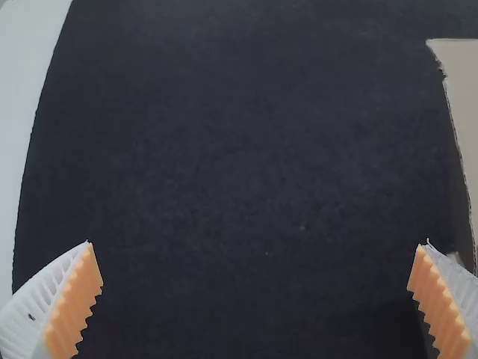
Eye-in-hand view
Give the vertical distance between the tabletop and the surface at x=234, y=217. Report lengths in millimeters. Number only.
0
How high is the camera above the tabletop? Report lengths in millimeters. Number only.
306
